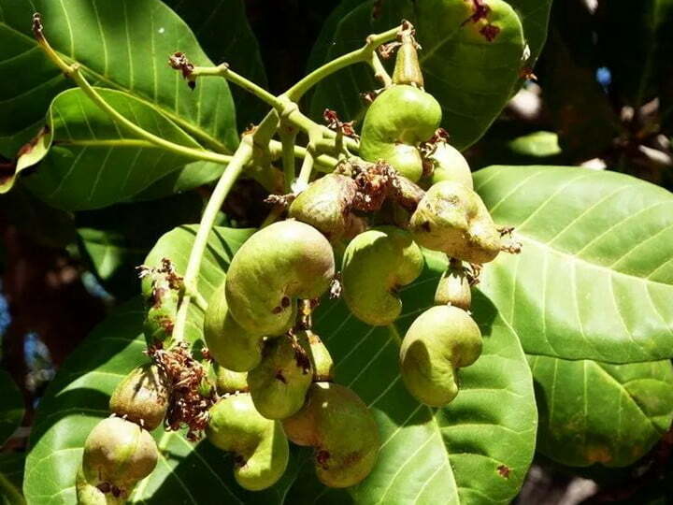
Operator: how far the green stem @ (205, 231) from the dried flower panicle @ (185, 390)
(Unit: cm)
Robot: about 6.7 centimetres
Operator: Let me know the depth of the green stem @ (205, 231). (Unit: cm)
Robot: about 59.0 centimetres
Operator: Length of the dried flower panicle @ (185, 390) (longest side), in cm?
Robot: about 3.3 centimetres
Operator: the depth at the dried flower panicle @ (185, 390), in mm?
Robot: about 550 millimetres
